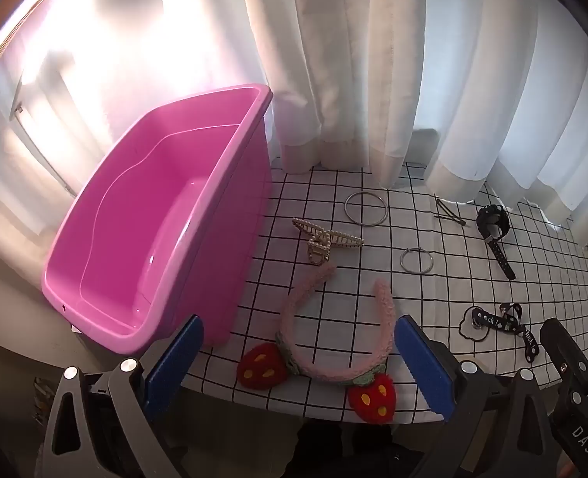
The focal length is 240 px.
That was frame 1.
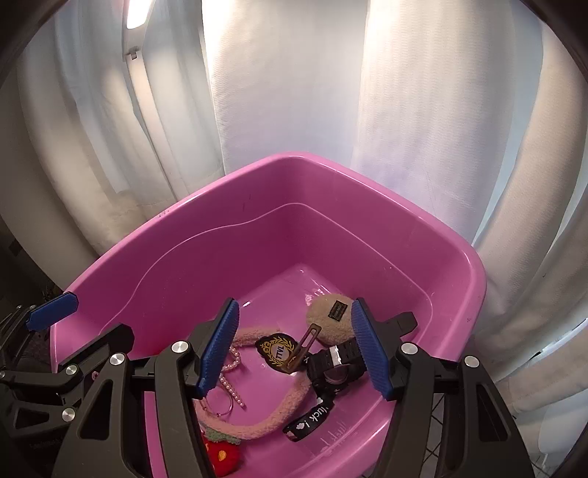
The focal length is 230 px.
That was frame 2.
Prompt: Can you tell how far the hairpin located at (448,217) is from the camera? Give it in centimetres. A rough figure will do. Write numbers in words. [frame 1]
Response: Thirty-five centimetres.

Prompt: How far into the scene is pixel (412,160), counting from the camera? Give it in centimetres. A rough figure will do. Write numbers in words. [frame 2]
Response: Fifteen centimetres.

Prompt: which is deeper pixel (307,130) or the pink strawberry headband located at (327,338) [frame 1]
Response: Pixel (307,130).

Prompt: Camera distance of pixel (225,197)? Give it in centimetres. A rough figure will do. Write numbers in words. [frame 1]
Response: Twenty-two centimetres.

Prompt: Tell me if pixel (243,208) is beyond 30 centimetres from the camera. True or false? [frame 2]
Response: False.

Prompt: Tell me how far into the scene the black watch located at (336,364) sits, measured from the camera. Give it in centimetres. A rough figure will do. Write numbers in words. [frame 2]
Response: Twenty centimetres.

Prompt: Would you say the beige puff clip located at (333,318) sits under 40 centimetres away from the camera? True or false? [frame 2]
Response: True.

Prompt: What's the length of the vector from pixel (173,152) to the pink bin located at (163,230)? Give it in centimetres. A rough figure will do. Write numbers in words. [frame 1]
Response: Fifteen centimetres.

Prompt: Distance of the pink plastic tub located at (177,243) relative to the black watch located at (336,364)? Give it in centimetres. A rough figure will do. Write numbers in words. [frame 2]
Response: Twenty centimetres.

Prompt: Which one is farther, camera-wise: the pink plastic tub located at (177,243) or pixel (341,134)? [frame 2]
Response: Pixel (341,134).

